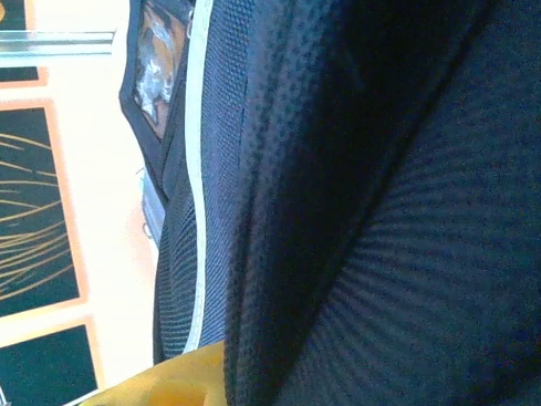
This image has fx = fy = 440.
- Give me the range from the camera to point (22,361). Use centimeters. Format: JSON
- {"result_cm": 63.1}
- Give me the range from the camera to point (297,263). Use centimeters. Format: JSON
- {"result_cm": 6.8}
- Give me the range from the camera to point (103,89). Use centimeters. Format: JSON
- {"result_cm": 70.5}
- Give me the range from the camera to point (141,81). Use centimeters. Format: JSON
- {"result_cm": 31.1}
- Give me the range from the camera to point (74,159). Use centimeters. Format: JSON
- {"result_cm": 68.0}
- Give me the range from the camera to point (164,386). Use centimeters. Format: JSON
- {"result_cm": 6.9}
